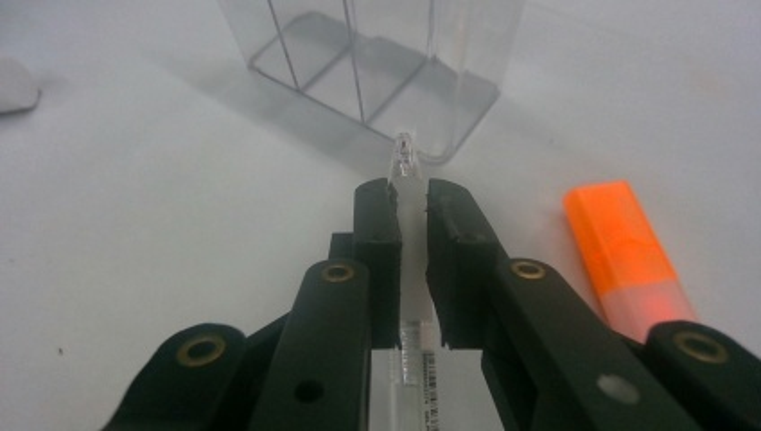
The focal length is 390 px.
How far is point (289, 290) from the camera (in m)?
0.148
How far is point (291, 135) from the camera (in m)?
0.186
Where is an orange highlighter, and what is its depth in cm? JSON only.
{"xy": [632, 273], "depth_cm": 12.7}
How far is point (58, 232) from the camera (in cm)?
16.7
